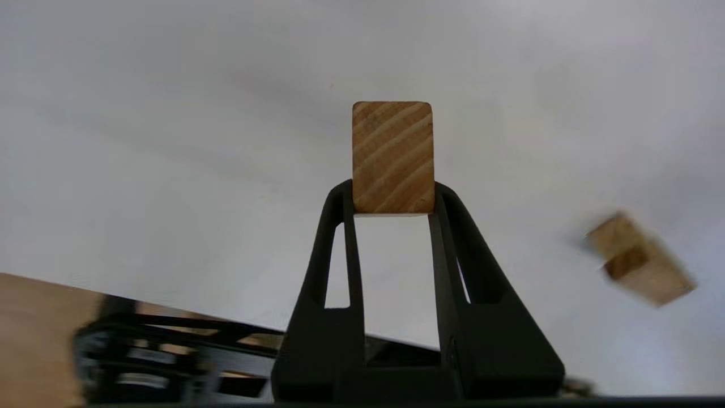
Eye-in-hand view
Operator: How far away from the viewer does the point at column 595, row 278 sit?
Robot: 12.6 inches.
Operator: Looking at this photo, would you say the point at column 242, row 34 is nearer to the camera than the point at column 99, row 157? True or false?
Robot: True.
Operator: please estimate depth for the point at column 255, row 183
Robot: 9.6 inches.
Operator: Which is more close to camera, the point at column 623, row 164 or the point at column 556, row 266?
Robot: The point at column 623, row 164.
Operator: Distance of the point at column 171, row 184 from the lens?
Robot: 9.5 inches.
